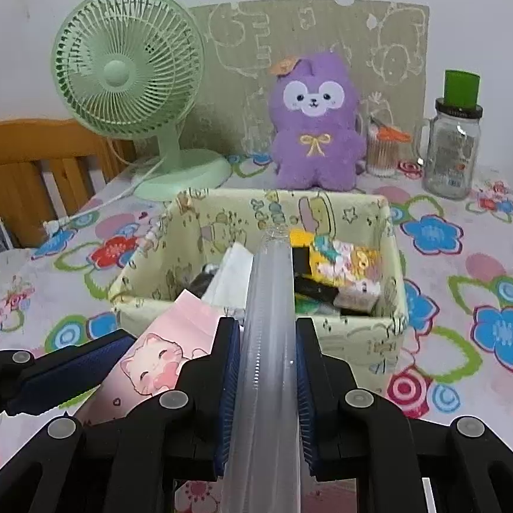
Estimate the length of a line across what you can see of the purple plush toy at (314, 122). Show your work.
Actual size: about 12.5 cm
Opposite edges: (273, 124), (356, 120)
Apparent size = sqrt((356 - 273)^2 + (124 - 120)^2) = 83 px
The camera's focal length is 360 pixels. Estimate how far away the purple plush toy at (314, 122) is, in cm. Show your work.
Depth = focal length * actual size / apparent size = 360 * 12.5 / 83 = 54.2 cm
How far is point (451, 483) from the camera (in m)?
0.056
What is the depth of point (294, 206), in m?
0.328
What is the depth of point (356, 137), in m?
0.514
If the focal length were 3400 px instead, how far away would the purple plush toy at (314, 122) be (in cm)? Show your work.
Depth = focal length * actual size / apparent size = 3400 * 12.5 / 83 = 512.0 cm
